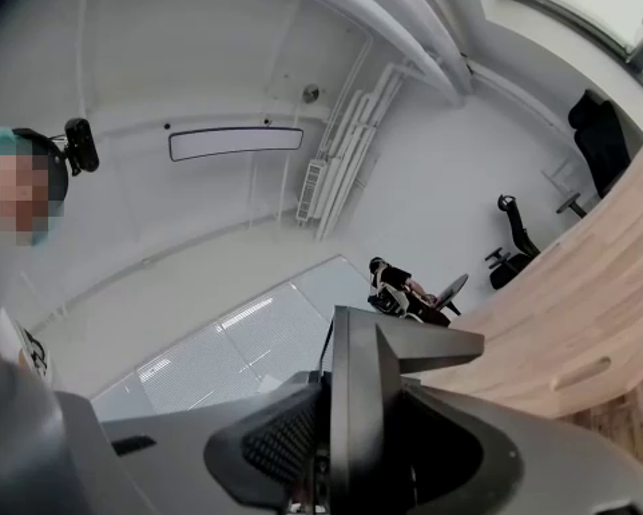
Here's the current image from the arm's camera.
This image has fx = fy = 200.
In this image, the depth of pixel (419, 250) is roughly 266 cm.
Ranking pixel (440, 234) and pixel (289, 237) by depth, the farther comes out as pixel (289, 237).
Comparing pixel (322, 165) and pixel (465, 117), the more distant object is pixel (322, 165).
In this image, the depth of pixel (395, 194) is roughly 274 cm.
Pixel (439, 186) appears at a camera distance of 224 cm.
